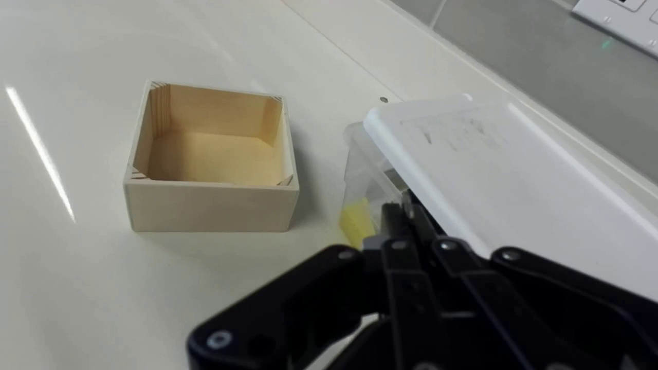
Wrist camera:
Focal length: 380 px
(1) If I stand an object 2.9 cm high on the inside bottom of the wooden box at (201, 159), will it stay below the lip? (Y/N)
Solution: Y.
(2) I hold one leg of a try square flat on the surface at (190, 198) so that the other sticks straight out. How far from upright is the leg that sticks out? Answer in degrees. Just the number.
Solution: 89
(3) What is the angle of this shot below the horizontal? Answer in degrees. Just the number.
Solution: 45
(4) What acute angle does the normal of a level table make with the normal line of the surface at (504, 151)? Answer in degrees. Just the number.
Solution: 1
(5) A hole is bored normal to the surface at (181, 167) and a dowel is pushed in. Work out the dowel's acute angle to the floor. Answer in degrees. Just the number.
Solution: 88
